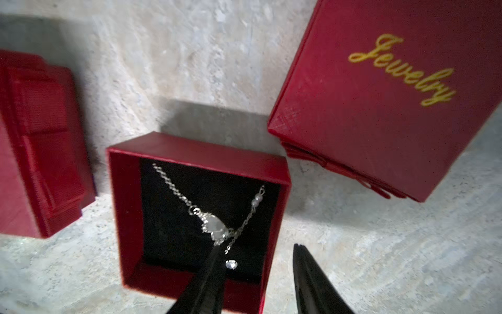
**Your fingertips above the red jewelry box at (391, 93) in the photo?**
no

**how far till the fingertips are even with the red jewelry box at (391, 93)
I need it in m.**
0.015

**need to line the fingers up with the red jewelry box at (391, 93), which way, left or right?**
right

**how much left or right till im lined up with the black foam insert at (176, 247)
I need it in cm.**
left 5.3

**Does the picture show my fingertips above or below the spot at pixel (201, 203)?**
below

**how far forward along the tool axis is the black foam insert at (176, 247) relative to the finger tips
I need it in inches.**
0.6

